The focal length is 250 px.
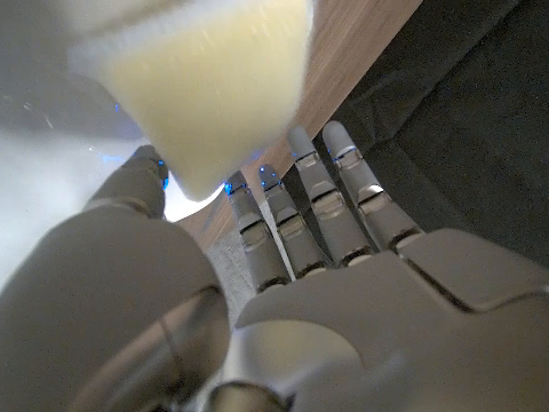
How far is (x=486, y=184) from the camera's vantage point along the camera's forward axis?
14.65 inches

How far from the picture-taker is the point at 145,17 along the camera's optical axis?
8.8 cm

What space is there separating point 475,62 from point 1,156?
1.457ft

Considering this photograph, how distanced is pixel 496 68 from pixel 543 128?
8.8cm

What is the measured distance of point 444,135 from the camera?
37.9cm

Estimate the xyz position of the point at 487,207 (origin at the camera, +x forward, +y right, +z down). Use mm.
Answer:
(385, 331, 3)

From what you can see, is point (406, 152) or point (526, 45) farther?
point (406, 152)

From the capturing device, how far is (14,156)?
0.342 ft

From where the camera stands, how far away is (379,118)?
43.4cm

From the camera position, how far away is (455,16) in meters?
0.311

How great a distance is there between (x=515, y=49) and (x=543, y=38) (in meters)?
0.023

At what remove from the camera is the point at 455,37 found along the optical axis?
1.050 feet

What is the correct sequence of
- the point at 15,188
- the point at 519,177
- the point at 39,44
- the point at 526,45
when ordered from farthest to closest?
the point at 519,177, the point at 526,45, the point at 15,188, the point at 39,44

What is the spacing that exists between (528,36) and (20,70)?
431mm

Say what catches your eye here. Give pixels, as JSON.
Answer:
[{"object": "blurred pale yellow sticky note", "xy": [197, 80]}]

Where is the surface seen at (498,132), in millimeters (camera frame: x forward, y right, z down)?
(334, 300, -91)

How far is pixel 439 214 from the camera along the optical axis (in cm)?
44.3

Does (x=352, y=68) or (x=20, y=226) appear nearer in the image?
(x=20, y=226)
